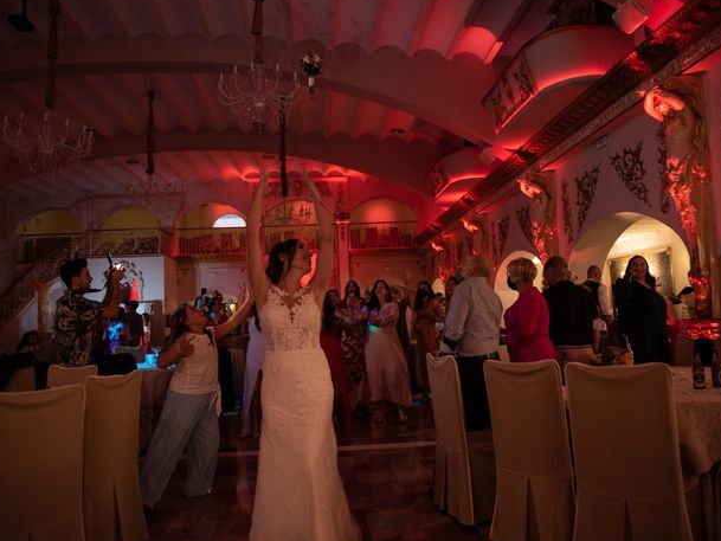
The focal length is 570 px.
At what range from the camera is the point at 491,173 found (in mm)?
9065

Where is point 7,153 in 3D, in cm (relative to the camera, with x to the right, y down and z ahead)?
(-702, -233, 1139)

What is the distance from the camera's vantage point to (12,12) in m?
6.60

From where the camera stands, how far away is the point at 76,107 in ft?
32.3

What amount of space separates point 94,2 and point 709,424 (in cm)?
727

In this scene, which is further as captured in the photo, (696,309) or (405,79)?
(405,79)

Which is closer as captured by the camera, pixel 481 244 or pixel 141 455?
pixel 141 455

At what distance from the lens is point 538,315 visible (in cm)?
356

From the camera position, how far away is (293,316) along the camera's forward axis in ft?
8.58

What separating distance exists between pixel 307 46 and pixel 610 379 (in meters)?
6.56

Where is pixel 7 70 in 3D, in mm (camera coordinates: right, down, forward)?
(-4485, -2543, 7271)

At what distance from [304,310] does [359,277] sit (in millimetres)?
15539

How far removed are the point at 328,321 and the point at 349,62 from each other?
390 centimetres

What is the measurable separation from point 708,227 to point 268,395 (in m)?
3.98

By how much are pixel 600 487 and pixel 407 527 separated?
4.11 ft

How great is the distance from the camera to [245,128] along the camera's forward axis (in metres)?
10.4

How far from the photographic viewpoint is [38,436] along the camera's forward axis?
93.9 inches

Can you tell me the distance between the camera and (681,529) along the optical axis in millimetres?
2161

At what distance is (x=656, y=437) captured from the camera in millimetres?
2212

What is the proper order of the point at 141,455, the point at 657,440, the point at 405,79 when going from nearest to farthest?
the point at 657,440, the point at 141,455, the point at 405,79

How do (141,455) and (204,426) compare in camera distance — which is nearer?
(204,426)

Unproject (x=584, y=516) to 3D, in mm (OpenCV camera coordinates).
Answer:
(943, 1038, 2424)

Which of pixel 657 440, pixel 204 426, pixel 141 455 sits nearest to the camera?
pixel 657 440
